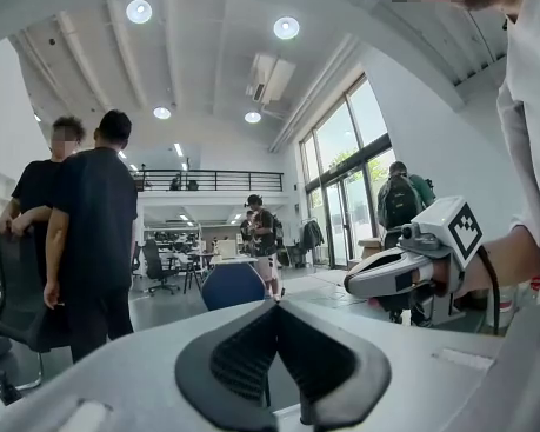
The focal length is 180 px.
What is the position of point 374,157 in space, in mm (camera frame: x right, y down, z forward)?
(2149, -1217, 3251)

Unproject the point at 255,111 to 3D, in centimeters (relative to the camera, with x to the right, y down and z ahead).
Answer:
(-48.9, -359.0, 557.4)

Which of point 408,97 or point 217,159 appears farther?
point 217,159

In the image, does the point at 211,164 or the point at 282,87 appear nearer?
the point at 282,87

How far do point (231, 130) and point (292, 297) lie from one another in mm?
5958

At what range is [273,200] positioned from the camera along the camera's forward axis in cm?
637.8

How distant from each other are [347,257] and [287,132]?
14.257 ft

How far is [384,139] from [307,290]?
3153 mm

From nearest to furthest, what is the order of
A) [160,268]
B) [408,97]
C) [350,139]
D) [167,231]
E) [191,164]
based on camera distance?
[408,97] → [160,268] → [350,139] → [167,231] → [191,164]

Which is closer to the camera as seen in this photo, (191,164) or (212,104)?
(212,104)

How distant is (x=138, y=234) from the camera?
15.276ft

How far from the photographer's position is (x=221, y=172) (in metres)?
5.958

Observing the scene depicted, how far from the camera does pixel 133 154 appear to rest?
6.221m

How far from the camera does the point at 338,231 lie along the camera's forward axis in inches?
180.69

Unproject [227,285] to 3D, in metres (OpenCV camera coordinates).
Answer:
(-0.303, 0.497, 1.205)

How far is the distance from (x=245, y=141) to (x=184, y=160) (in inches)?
107.43

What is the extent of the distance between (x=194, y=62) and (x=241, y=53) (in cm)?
134.7

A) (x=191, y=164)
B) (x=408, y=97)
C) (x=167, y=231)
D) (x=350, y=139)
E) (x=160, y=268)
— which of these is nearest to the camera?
(x=408, y=97)

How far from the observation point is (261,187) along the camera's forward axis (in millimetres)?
6386

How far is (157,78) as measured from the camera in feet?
13.137

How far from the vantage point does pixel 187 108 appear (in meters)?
5.449

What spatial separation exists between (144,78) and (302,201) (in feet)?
20.796

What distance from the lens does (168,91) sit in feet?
14.969
